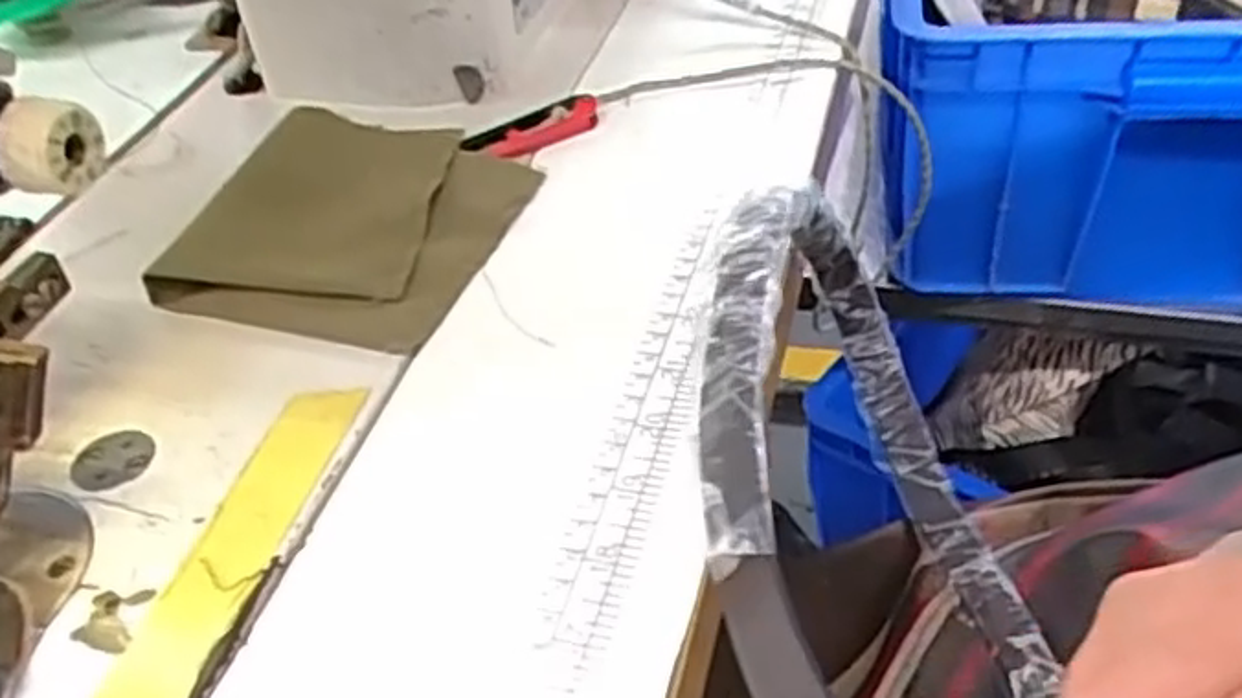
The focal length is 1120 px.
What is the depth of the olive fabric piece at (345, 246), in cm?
42.0
